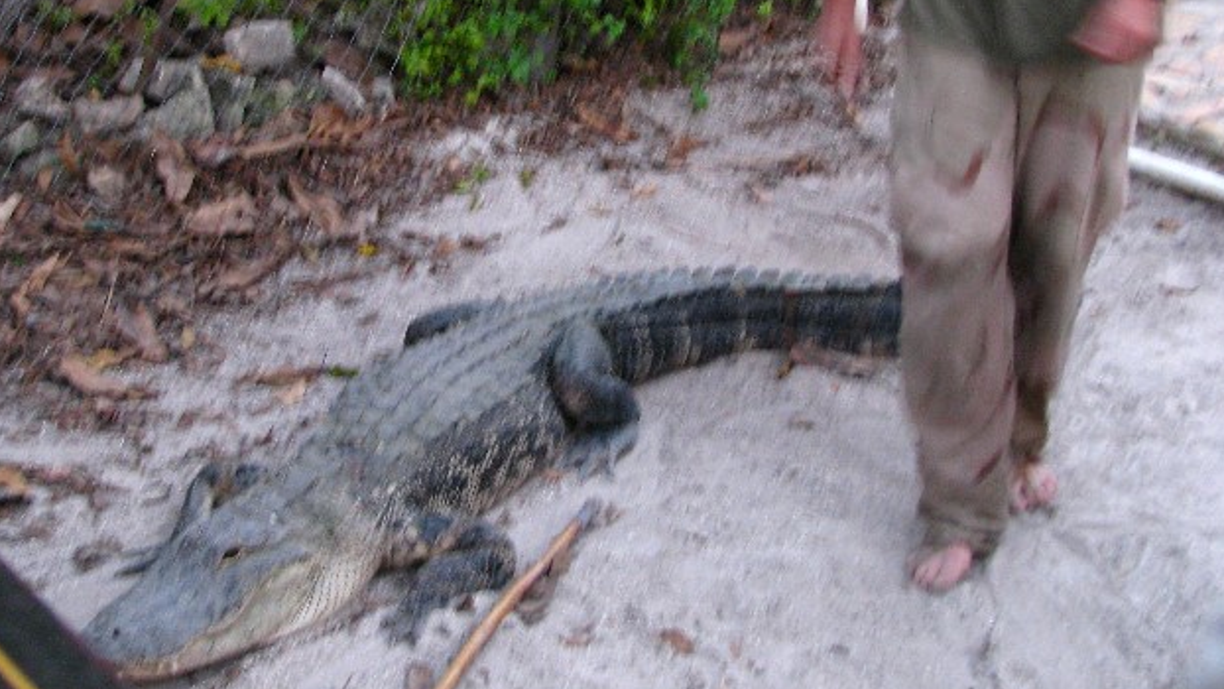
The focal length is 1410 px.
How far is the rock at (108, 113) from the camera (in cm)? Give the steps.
Opposite edges: (71, 113), (144, 110)
Physical size ≈ 26.2 cm
Size in pixels = sqrt((144 - 71)^2 + (113 - 110)^2) = 73 px
Depth = focal length * physical size / size in pixels = 1410 * 26.2 / 73 = 506.1 cm
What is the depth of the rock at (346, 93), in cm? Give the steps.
Opposite edges: (320, 74), (366, 110)
Physical size ≈ 22.5 cm
Size in pixels = sqrt((366 - 320)^2 + (110 - 74)^2) = 58 px
Depth = focal length * physical size / size in pixels = 1410 * 22.5 / 58 = 547.0 cm
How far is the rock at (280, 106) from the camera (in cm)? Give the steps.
Opposite edges: (247, 109), (314, 98)
Physical size ≈ 25.9 cm
Size in pixels = sqrt((314 - 247)^2 + (109 - 98)^2) = 68 px
Depth = focal length * physical size / size in pixels = 1410 * 25.9 / 68 = 537.0 cm
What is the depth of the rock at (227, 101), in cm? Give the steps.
Opposite edges: (229, 70), (229, 133)
Physical size ≈ 23.7 cm
Size in pixels = 133 - 70 = 63 px
Depth = focal length * physical size / size in pixels = 1410 * 23.7 / 63 = 530.4 cm
